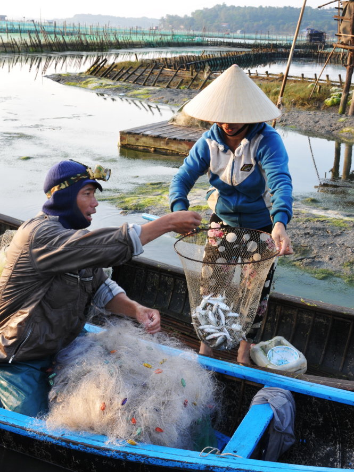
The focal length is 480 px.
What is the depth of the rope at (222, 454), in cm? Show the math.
Endpoints: (199, 453), (242, 458)
Physical span ≈ 22.0 cm
Span in the image = √((242 - 199)² + (458 - 453)²) = 43 px
Depth = focal length · physical span / span in the image = 480 · 22.0 / 43 = 245.6 cm
